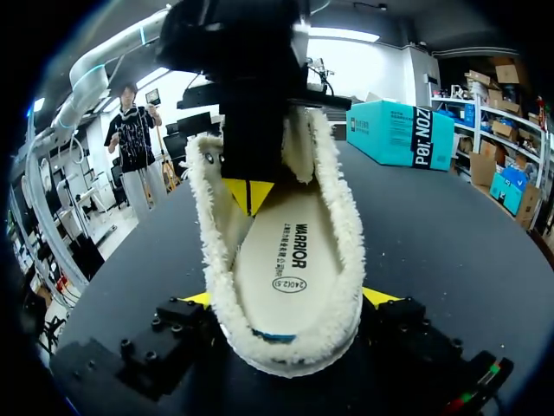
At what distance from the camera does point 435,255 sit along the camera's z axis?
0.12 meters

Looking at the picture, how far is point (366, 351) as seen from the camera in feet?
0.24

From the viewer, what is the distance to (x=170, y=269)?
0.461 ft

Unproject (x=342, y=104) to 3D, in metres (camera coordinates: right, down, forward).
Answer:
(0.035, -0.075, 0.097)

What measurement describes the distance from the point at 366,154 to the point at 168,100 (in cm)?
370.2

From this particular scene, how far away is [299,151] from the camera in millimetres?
133

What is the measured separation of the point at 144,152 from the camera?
1.27 meters

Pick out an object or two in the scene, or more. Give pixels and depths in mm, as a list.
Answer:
- insole [291, 256]: 96 mm
- shoebox [408, 133]: 300 mm

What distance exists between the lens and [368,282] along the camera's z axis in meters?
0.12

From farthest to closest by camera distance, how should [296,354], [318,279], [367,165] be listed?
1. [367,165]
2. [318,279]
3. [296,354]

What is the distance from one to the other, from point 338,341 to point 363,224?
0.455 feet

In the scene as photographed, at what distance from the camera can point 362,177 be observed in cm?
29.1

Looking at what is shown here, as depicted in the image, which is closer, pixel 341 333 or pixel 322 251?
pixel 341 333

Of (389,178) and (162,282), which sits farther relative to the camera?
(389,178)

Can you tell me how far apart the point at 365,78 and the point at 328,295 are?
11.722 ft

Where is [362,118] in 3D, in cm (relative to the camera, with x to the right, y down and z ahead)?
(20.2, -28.1, 41.3)

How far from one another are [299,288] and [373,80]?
3.63 metres

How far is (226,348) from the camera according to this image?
0.08 metres
